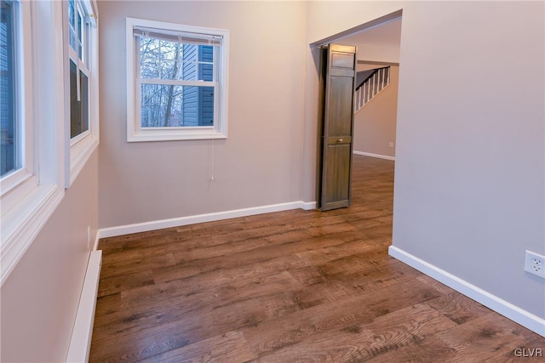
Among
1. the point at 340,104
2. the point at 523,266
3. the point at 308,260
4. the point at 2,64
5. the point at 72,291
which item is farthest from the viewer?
the point at 340,104

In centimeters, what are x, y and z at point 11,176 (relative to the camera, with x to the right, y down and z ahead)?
(-68, -1, 97)

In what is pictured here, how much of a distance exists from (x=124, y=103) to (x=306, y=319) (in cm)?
245

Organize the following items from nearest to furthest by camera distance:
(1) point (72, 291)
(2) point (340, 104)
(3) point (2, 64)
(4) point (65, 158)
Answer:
(3) point (2, 64), (4) point (65, 158), (1) point (72, 291), (2) point (340, 104)

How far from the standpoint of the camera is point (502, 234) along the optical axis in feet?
7.13

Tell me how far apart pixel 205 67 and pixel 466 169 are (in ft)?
8.52

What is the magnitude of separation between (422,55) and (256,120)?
1.89 meters

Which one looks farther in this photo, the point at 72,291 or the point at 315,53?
the point at 315,53

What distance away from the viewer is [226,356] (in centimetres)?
179

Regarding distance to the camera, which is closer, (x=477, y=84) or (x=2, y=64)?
(x=2, y=64)

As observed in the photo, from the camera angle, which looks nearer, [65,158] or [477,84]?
[65,158]

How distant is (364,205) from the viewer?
478cm

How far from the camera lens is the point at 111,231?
11.3 feet

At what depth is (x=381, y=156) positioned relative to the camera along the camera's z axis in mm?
9883

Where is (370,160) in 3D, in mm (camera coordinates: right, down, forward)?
(2495, -540, 9500)

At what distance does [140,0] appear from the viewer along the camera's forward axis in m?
3.29

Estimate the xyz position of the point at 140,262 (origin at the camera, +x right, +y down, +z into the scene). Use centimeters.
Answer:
(-101, 62, 287)

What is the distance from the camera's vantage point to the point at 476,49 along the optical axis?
2264 mm

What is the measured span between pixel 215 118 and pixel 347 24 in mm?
1562

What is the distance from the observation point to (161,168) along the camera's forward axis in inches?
143

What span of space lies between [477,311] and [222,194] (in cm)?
256

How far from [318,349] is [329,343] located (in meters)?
0.08

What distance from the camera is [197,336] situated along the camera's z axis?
194 centimetres
